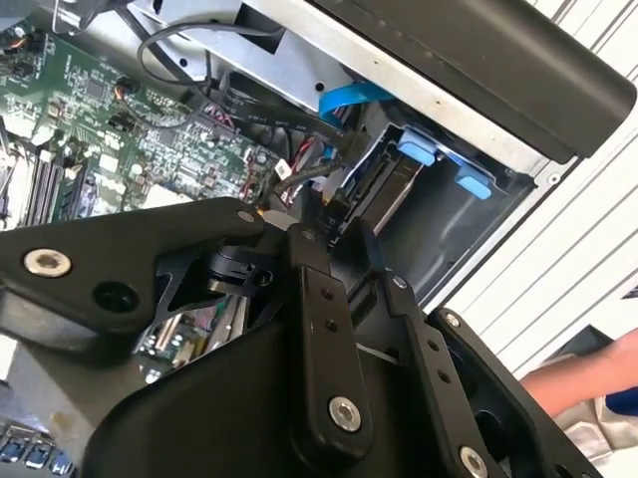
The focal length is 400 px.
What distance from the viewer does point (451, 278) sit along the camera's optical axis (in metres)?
0.199

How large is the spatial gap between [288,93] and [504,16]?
0.112 m

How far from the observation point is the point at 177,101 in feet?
0.977

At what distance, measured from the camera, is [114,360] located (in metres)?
0.067

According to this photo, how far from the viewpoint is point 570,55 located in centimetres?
14.4

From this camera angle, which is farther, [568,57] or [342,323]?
[568,57]

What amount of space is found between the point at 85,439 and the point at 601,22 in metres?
0.369

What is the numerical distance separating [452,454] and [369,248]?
76 mm

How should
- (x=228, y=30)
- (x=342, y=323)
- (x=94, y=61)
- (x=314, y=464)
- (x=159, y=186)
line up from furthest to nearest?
(x=159, y=186) > (x=94, y=61) > (x=228, y=30) > (x=342, y=323) > (x=314, y=464)

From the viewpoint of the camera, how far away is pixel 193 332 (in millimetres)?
412

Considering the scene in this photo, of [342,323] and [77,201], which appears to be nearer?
[342,323]

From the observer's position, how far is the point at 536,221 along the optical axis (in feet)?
1.190

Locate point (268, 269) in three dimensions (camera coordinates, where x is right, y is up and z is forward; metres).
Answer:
(-0.014, -0.009, 0.115)

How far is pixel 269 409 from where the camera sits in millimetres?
69

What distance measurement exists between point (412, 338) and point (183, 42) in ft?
0.916

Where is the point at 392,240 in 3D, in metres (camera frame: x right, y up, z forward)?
(0.051, -0.002, 0.270)

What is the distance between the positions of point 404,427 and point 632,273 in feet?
1.425

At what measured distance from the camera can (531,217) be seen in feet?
1.183

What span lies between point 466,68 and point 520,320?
1.196 ft

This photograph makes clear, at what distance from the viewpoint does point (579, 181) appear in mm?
341

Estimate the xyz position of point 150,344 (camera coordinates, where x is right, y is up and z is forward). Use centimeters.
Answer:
(-17.8, -11.3, 41.7)

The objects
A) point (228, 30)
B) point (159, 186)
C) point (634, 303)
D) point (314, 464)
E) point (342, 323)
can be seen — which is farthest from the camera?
point (634, 303)

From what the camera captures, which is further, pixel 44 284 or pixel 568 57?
pixel 568 57
